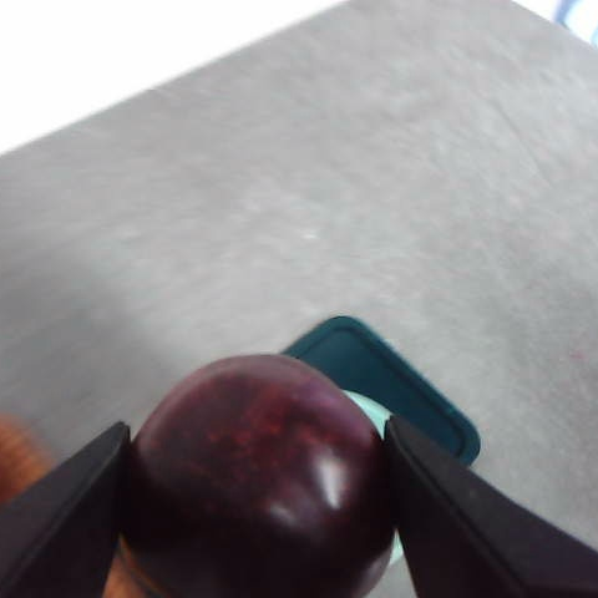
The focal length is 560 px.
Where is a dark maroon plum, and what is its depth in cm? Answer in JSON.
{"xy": [259, 467], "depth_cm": 9.9}
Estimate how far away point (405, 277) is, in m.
0.547
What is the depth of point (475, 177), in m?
0.634
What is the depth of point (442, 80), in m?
0.727
